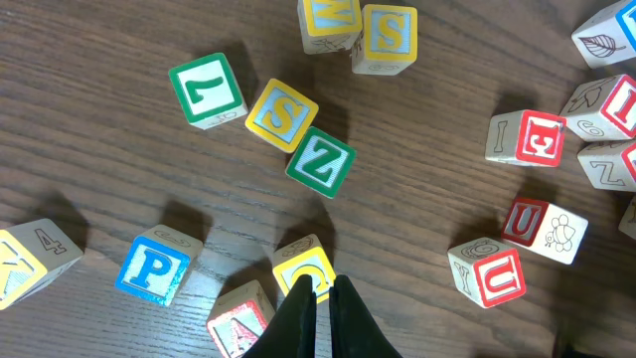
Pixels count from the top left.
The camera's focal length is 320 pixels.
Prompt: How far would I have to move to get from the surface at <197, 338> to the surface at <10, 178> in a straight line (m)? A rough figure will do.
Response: 0.14 m or so.

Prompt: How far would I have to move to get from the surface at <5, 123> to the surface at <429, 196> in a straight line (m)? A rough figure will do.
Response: 0.26 m or so.

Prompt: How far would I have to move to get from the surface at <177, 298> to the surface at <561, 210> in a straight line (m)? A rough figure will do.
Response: 0.24 m or so.

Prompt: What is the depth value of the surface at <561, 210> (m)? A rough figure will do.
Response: About 0.19 m.

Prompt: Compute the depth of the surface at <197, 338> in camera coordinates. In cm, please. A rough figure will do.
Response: About 20 cm from the camera.

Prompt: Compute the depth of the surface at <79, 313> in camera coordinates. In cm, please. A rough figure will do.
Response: Around 19 cm.

